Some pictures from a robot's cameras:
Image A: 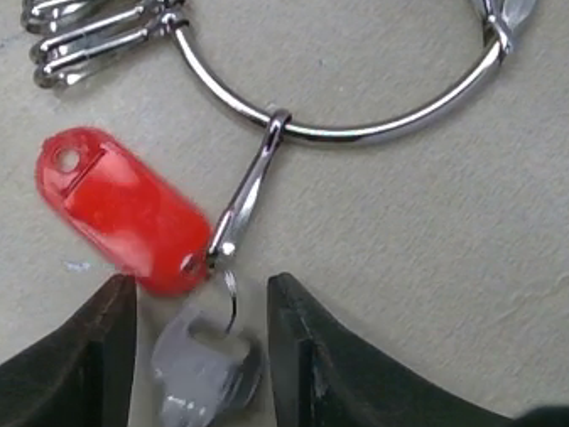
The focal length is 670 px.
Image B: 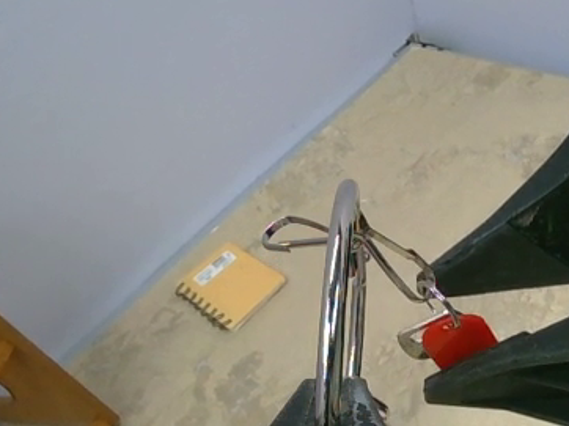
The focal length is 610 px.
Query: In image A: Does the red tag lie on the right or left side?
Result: left
